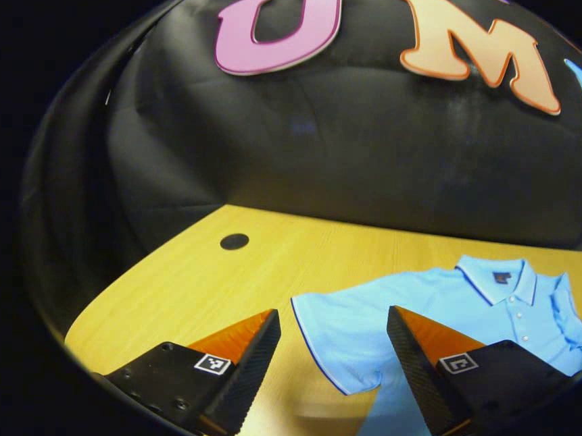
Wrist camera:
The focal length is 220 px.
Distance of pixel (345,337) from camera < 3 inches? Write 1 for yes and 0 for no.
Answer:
0
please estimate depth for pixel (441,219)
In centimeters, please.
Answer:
32.1 centimeters
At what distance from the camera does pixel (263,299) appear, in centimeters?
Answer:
24.8 centimeters
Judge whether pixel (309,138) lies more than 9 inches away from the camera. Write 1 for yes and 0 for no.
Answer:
1
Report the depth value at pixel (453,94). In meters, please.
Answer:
0.204 meters
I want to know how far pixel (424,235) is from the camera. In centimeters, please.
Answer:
34.1 centimeters
